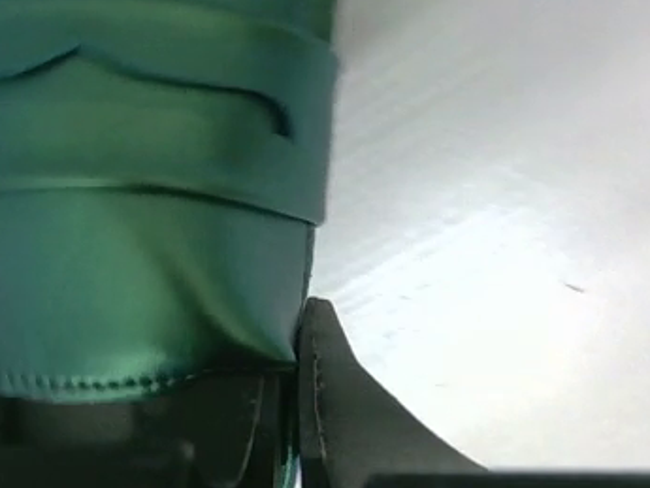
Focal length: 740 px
Between the spot at pixel (115, 123) and the spot at pixel (166, 436), the one lying at greater depth is the spot at pixel (115, 123).
The spot at pixel (12, 127) sits 0.101 m from the camera.
The spot at pixel (162, 238) appears at a camera distance of 0.103 m.
The Euclidean distance from the spot at pixel (25, 121) to the spot at pixel (12, 127) measures 0.002 m.
Relative to the camera, the spot at pixel (63, 362) sits at a depth of 0.101 m.
